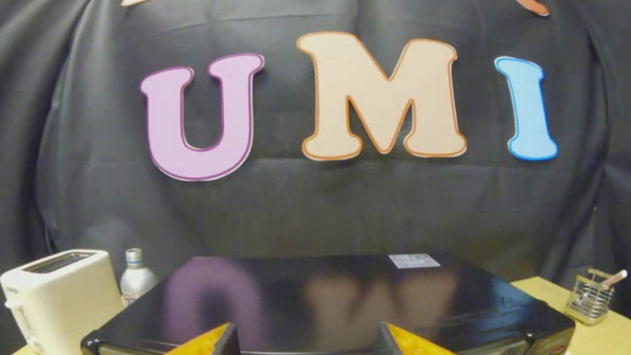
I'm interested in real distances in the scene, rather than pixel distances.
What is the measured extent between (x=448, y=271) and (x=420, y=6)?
2.294 ft

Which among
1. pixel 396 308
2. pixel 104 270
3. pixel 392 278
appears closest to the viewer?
pixel 396 308

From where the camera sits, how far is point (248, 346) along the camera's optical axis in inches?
5.32

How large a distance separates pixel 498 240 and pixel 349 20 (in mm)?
661

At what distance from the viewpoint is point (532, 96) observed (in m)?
0.59

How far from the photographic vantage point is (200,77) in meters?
0.60

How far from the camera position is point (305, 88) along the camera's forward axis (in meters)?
0.59

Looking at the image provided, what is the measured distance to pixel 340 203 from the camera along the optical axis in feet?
1.93

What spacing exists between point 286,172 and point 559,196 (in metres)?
0.68

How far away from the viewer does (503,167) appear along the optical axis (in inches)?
23.12

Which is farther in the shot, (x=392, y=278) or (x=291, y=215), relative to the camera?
(x=291, y=215)

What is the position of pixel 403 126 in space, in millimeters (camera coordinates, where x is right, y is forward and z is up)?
(177, 589, 124)

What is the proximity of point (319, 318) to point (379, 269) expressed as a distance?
0.376 feet

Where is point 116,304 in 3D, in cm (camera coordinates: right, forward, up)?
(-35.1, 39.6, -24.0)

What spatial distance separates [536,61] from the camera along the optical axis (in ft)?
1.96

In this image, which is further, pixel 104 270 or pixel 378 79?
pixel 378 79

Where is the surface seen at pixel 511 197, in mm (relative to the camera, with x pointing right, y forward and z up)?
(448, 584, -37)

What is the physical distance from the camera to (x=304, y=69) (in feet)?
1.94

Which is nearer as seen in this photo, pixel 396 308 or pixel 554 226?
pixel 396 308

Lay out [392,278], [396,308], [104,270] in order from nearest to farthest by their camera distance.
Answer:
[396,308] < [392,278] < [104,270]

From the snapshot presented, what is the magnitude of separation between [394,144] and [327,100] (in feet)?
0.55

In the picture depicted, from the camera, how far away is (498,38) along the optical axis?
0.60m

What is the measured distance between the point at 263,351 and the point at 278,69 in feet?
1.95
